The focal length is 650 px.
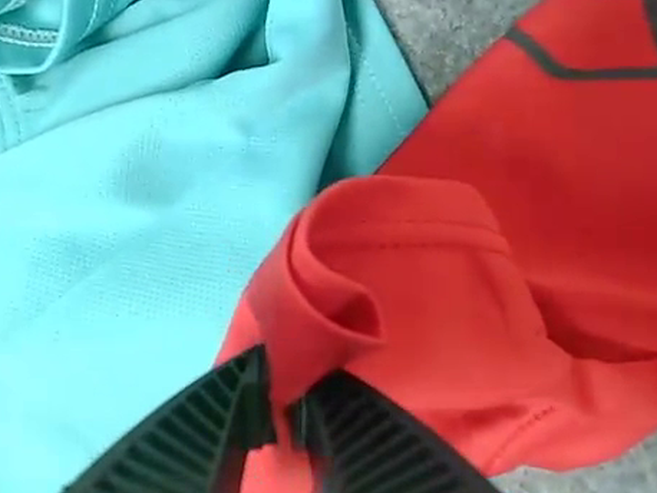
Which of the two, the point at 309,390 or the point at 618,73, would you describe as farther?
the point at 618,73

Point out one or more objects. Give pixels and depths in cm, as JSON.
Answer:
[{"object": "teal shirt", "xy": [122, 192], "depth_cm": 16.8}, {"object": "red shirt", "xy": [610, 192], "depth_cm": 16.4}]

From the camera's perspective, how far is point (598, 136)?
16.5 cm

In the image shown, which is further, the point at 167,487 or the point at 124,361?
the point at 124,361

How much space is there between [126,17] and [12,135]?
46mm

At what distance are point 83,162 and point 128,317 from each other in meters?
0.041

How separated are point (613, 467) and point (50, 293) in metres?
0.165

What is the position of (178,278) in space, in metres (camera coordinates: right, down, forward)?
(-0.039, 0.008, 0.170)

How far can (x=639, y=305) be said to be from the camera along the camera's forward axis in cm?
16.1

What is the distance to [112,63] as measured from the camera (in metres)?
0.179

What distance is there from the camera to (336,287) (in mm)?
118

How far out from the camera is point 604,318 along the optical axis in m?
0.162

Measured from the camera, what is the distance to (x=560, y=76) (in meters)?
0.166

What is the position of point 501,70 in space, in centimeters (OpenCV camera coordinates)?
(4.5, -4.6, 16.9)

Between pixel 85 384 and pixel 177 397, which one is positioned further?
pixel 85 384

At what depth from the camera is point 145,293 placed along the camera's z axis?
0.168 m

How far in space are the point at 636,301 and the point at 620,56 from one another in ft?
0.201

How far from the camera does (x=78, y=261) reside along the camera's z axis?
0.171 metres
